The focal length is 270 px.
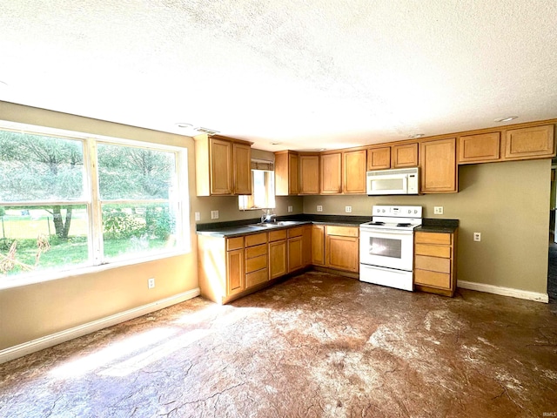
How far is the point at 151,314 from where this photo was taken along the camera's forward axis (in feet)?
10.5

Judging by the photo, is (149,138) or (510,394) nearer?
(510,394)

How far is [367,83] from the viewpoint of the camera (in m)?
2.03

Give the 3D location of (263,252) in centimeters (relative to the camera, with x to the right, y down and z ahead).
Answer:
(-22, 63, 393)

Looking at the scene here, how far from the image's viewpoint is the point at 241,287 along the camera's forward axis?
361 cm

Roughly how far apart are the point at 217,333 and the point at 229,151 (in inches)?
92.9

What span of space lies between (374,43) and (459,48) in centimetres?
53

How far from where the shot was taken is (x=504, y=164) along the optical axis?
359 cm

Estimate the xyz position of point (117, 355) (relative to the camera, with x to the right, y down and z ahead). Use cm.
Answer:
(-141, 129, 235)

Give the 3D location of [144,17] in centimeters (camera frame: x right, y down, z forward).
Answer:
(-64, -90, 126)

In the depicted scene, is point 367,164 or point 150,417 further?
point 367,164

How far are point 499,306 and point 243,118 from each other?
12.5 ft

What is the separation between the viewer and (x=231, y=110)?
2.58 m

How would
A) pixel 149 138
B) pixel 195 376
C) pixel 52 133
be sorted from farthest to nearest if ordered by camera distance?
pixel 149 138 → pixel 52 133 → pixel 195 376

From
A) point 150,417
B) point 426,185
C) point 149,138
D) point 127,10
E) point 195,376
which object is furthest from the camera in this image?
point 426,185

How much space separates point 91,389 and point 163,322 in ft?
3.47

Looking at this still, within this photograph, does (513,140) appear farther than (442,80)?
Yes

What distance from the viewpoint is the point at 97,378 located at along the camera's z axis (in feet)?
6.77

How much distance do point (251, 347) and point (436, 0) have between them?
2715 millimetres

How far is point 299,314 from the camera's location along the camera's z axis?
10.3 feet

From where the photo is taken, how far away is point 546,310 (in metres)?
3.15

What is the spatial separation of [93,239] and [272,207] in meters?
2.86

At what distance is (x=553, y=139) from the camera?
311cm
